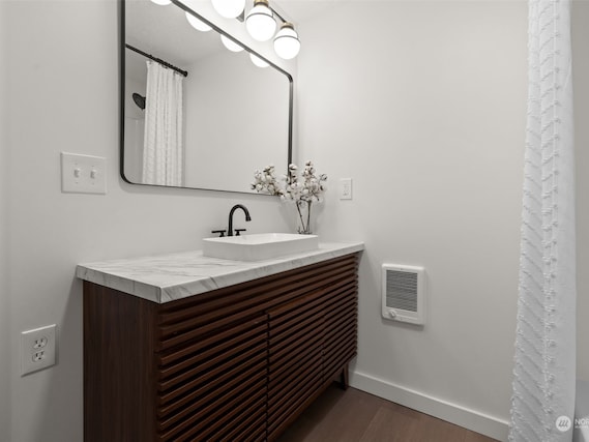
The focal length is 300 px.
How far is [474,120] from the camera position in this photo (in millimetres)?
1436

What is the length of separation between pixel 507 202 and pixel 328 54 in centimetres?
140

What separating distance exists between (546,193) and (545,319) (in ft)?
1.42

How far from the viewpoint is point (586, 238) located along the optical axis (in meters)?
1.20

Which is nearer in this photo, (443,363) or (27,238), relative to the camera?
(27,238)

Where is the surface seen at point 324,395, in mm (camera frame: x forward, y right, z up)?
(1717, 176, -1014)

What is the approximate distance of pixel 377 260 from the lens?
174cm

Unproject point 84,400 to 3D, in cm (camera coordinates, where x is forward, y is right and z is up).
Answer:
(105, -73, -62)

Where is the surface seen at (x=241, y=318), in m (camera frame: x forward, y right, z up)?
(0.99, -0.17, -0.32)

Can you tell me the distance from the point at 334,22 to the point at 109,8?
4.39ft

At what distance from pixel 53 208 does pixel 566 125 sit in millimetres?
1733

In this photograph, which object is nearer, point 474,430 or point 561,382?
point 561,382

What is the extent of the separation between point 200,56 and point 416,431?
2098mm

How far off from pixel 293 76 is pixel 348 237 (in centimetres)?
119

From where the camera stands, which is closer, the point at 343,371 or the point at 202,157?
the point at 202,157

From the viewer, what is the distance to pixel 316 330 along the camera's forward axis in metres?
1.39

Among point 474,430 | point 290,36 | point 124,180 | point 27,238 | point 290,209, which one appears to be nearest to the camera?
point 27,238

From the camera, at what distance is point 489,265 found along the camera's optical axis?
4.62 ft

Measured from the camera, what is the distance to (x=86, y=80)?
3.48 ft

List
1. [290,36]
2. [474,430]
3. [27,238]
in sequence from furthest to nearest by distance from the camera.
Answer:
[290,36] → [474,430] → [27,238]

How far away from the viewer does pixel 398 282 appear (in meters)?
1.66

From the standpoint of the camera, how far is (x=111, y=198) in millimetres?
1129

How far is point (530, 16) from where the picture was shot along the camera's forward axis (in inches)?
44.0
